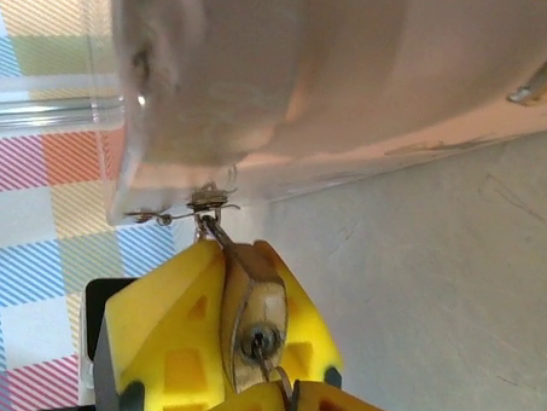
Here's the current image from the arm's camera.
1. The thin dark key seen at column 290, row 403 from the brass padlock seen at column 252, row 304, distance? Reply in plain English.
The segment joining the thin dark key seen at column 290, row 403 and the brass padlock seen at column 252, row 304 has a length of 2.9 cm.
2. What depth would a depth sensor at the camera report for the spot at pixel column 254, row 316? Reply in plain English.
Measured from the camera, the spot at pixel column 254, row 316 is 10.5 cm away.
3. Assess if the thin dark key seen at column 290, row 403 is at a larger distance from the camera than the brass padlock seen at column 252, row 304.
no
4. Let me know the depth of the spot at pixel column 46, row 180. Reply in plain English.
The spot at pixel column 46, row 180 has a depth from the camera of 75.2 cm.
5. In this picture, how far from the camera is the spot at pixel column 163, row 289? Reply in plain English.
From the lens, the spot at pixel column 163, row 289 is about 11.7 cm away.
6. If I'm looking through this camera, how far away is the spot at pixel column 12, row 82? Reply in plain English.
The camera's distance to the spot at pixel column 12, row 82 comes out to 70.3 cm.
